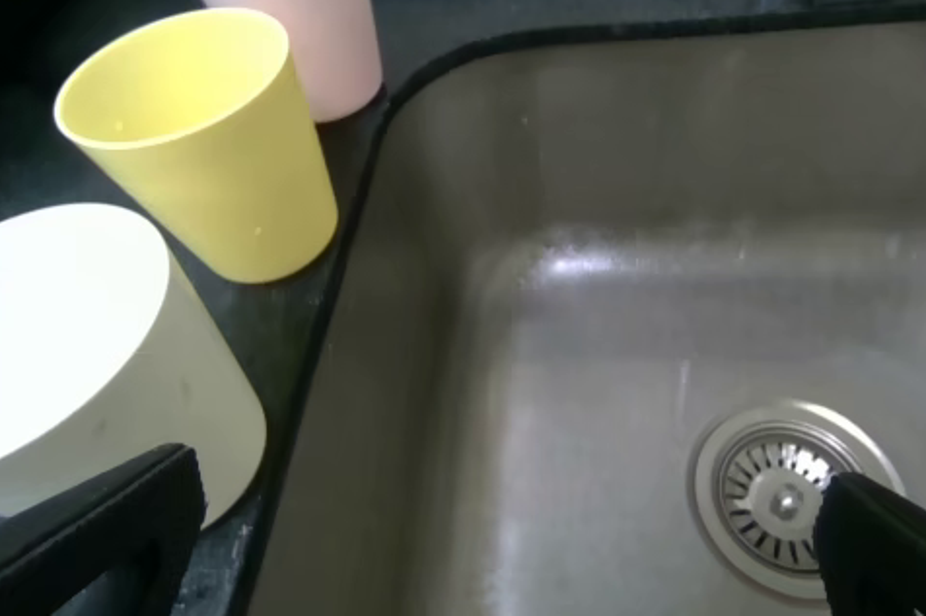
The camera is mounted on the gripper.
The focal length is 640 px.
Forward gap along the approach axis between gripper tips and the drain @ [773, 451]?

0.218 meters

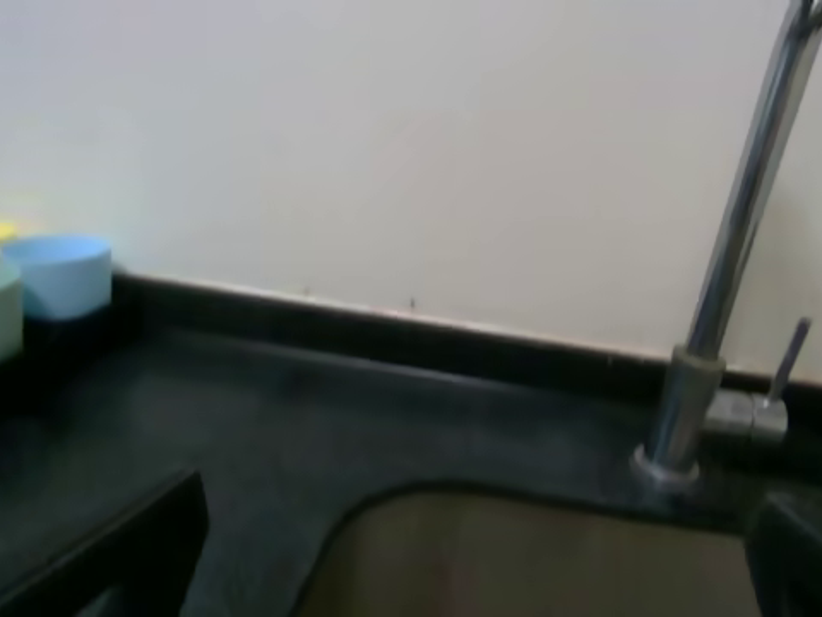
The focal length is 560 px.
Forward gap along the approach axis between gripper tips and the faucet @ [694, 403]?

0.255 meters

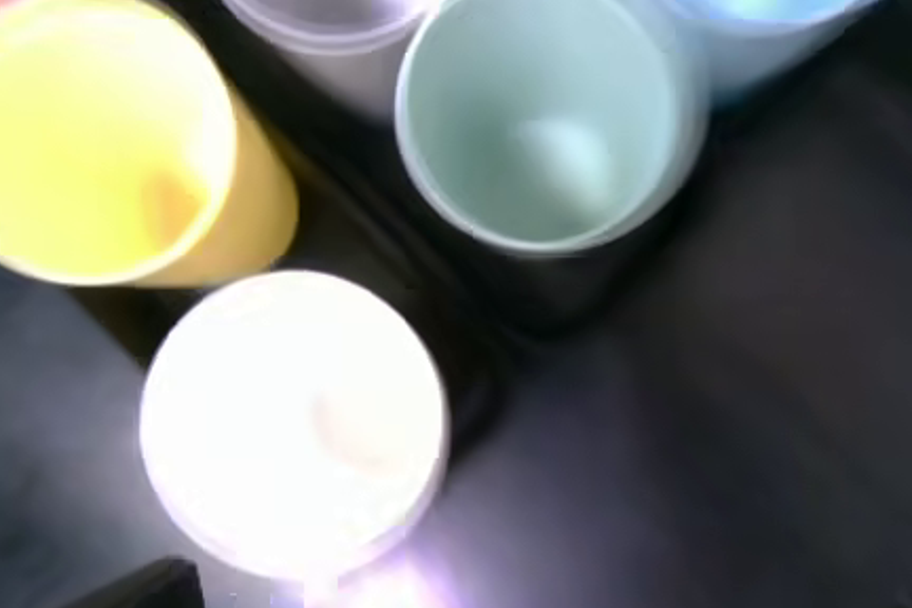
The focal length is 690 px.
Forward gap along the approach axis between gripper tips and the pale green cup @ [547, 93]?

0.195 meters

